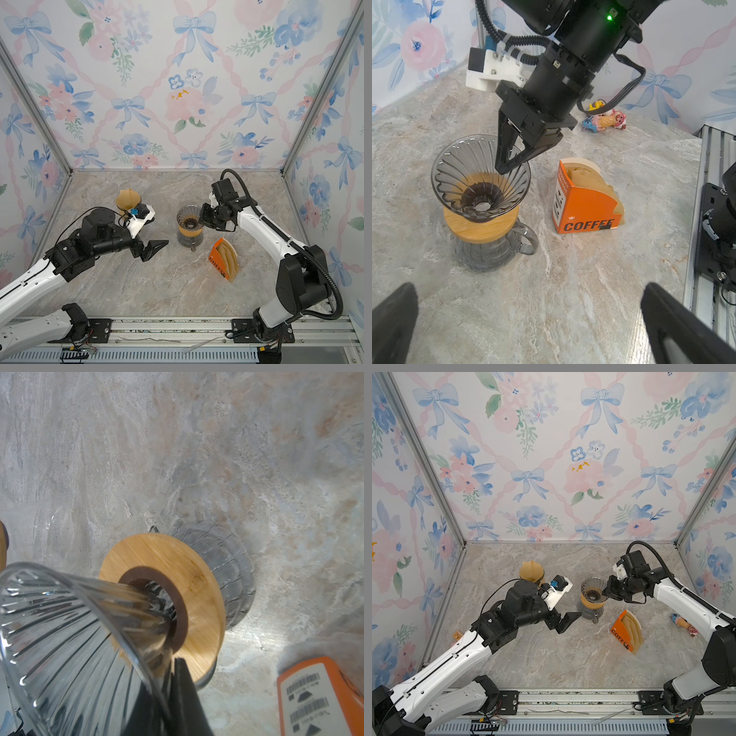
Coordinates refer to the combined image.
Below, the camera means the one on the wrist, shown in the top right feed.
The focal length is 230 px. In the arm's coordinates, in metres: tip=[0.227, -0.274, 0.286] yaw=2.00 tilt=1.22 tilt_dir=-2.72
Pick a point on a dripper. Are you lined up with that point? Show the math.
Dripper: pixel (452, 178)
Going straight down, the gripper lands at: (521, 363)
Gap right in the picture ≈ -0.093 m
Gap up in the picture ≈ 0.160 m
Picture right, in the arm's axes = (cos(yaw), sin(yaw)) = (cos(2.00), sin(2.00)) = (-0.416, 0.909)
Picture up, in the arm's axes = (-sin(yaw), cos(yaw)) = (-0.909, -0.416)
Move = gap right · picture right + gap up · picture up = -0.093 · (-0.416, 0.909) + 0.160 · (-0.909, -0.416) = (-0.107, -0.151) m
Goal = tip + move = (0.227, -0.274) + (-0.107, -0.151) = (0.120, -0.425) m
Length of the move = √((-0.107)² + (-0.151)²) = 0.185 m
Lined up (within 0.02 m)? 0.185 ≥ 0.02, so no
